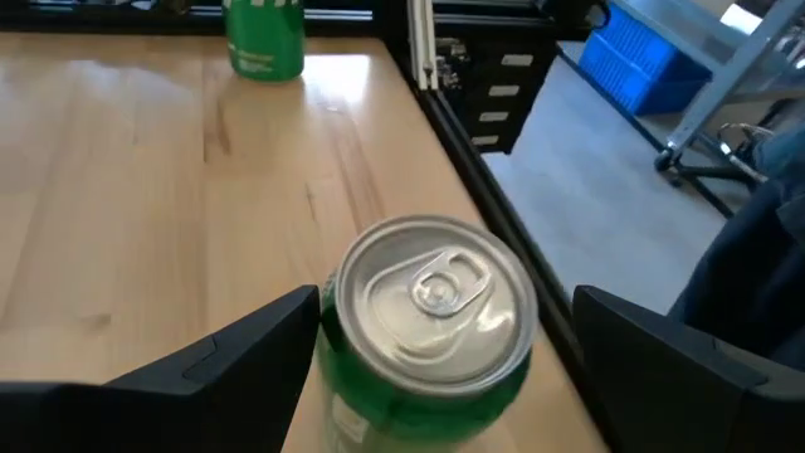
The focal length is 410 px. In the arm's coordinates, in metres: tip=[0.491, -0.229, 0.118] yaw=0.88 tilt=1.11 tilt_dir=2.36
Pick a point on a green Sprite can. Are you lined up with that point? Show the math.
Green Sprite can: pixel (429, 300)
Where the gripper would land if it went straight down: (443, 301)
Error right in the image ≈ -0.005 m
Error up in the image ≈ -0.003 m
Image right, in the arm's axes = (cos(yaw), sin(yaw)) = (cos(0.88), sin(0.88)) = (0.637, 0.771)
Image up, in the arm's axes = (-sin(yaw), cos(yaw)) = (-0.771, 0.637)
Move = error right × image right + error up × image up = -0.005 × (0.637, 0.771) + (-0.003) × (-0.771, 0.637) = (-0.001, -0.006) m
New position = tip + move = (0.491, -0.229) + (-0.001, -0.006) = (0.490, -0.235) m
Length of the move = √((-0.001)² + (-0.006)²) = 0.006 m
Lined up (within 0.02 m)? 0.006 < 0.02, so yes
